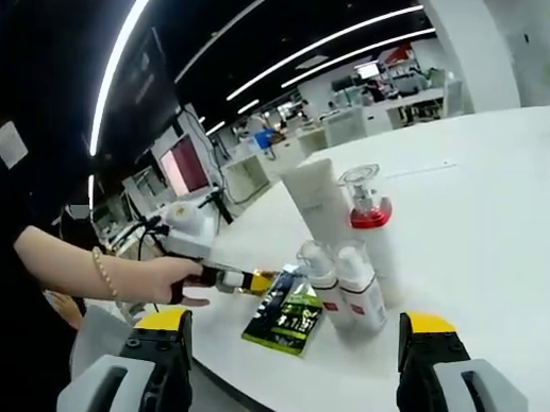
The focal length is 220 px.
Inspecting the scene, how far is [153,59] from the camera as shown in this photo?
0.568 meters

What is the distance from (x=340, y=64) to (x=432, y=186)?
18.137ft

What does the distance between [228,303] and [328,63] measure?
5.800 m

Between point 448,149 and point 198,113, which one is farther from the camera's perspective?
point 198,113

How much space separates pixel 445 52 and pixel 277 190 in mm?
5747

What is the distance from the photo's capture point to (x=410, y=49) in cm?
362.6

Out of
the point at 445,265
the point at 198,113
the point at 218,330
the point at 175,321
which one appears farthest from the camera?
the point at 198,113

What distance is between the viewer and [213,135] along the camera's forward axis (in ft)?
17.536

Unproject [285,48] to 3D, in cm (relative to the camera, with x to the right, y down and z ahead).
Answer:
(17.4, -329.2, 383.3)

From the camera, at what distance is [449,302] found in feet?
0.587

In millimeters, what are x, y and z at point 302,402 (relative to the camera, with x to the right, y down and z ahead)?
(25, 203, 163)

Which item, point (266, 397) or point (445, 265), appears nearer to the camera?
point (266, 397)

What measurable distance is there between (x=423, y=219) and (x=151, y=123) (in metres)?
0.911

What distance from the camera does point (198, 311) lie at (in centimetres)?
40.4

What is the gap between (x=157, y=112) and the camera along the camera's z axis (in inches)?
26.89

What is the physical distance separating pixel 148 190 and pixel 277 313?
4.797 m

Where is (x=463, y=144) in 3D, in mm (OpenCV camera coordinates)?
(566, -191, 484)

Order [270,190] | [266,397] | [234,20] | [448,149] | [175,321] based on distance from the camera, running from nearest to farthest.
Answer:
[175,321] < [266,397] < [448,149] < [270,190] < [234,20]

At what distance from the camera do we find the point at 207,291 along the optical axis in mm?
460

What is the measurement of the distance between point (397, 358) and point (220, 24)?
3.637m

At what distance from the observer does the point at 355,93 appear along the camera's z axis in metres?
4.604

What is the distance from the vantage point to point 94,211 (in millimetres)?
3432
